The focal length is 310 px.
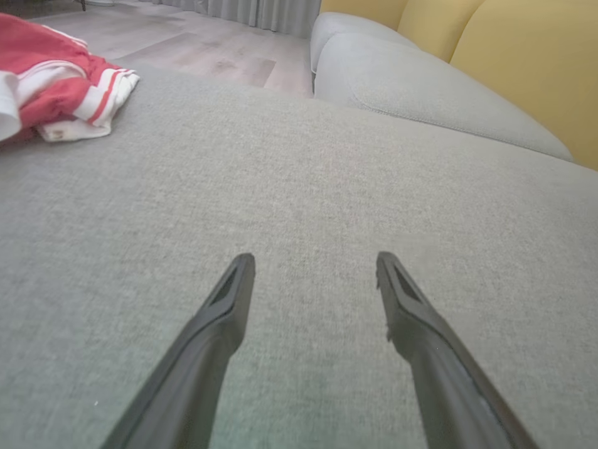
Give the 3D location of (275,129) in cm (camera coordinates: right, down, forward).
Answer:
(-2.1, -8.7, 28.6)

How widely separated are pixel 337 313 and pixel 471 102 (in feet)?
2.415

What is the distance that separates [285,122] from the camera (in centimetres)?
30.3

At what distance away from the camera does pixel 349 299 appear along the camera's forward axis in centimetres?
15.9

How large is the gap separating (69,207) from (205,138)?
0.110 metres

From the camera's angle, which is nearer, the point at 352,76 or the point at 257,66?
the point at 352,76

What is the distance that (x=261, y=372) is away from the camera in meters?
0.128

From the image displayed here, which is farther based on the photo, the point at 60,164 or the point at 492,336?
the point at 60,164

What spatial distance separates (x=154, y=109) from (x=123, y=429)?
0.931ft

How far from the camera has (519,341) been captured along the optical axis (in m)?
0.158

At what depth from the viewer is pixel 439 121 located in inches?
24.01

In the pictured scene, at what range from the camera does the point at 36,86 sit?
217 mm

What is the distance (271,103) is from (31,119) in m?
0.212

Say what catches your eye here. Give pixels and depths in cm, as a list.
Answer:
- yellow backrest [571,73]: 75.9 cm

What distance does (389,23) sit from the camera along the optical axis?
8.012ft

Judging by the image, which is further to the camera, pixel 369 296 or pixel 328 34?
pixel 328 34

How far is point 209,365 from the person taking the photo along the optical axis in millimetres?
70

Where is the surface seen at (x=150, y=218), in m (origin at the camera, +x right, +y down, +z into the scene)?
(-0.083, -0.003, 0.175)
